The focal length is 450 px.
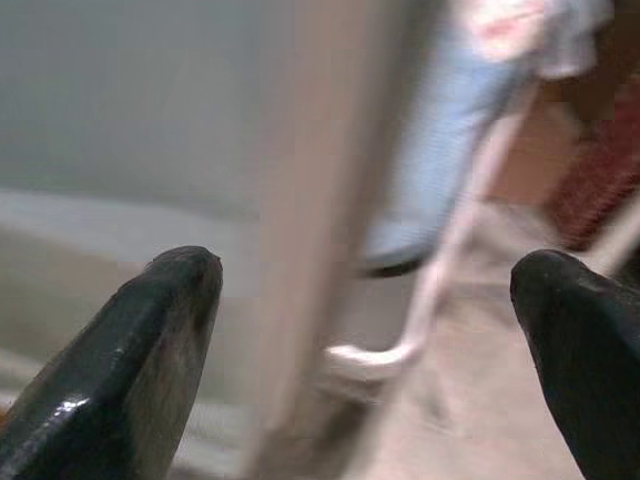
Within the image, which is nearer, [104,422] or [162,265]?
[104,422]

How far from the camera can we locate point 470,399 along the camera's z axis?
34.12 inches

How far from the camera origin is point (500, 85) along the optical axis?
1.546 ft

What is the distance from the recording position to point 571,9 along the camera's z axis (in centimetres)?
44.1

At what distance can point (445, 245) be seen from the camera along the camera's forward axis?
0.514m

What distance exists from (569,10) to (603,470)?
1.644 feet

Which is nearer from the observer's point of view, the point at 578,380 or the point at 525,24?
the point at 578,380

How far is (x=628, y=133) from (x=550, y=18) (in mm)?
800

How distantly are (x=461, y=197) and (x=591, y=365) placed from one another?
1.479 feet

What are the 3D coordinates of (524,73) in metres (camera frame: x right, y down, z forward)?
(0.214, -0.174, 0.464)

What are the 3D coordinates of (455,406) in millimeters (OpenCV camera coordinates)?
(260, 320, 856)

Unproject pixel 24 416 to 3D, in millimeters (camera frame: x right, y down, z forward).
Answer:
(-36, 22, 56)

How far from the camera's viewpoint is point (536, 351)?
0.296 feet

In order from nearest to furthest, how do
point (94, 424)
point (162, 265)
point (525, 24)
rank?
1. point (94, 424)
2. point (162, 265)
3. point (525, 24)

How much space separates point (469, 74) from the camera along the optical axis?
47.4cm

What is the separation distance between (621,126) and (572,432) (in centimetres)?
125.6

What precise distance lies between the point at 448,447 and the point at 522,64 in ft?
2.182

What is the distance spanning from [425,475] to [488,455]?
0.412 ft

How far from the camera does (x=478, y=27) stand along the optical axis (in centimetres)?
45.9

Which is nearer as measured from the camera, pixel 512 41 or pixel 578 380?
pixel 578 380

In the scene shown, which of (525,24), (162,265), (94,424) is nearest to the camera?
(94,424)

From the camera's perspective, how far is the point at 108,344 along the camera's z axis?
0.062m

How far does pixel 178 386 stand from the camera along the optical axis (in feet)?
0.253
